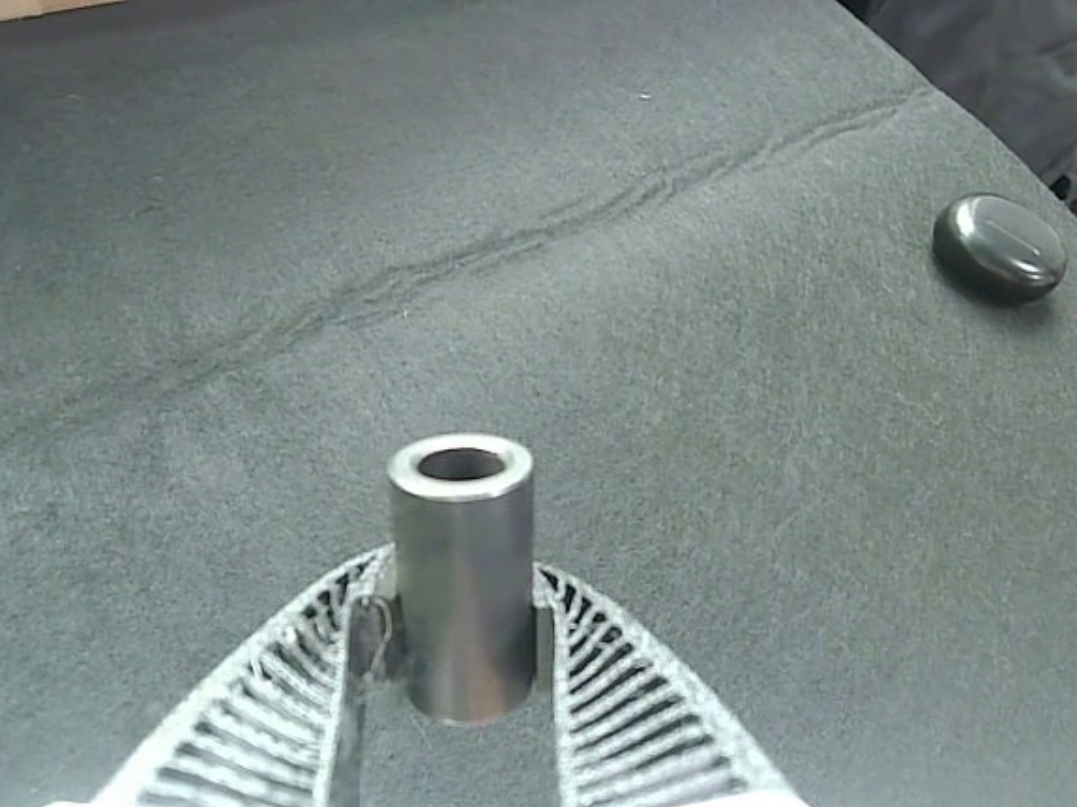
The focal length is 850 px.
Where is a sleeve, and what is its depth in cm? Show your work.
Pixel: (457, 562)
Endpoints: (396, 578), (532, 578)
Size in the image = 532 - 396 = 136 px
Actual size ≈ 2.0 cm
Distance from the camera = focal length * actual size / size in the image = 850 * 2.0 / 136 = 12.5 cm
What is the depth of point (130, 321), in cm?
29.6
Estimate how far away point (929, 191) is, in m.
0.412
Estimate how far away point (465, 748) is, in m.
0.242
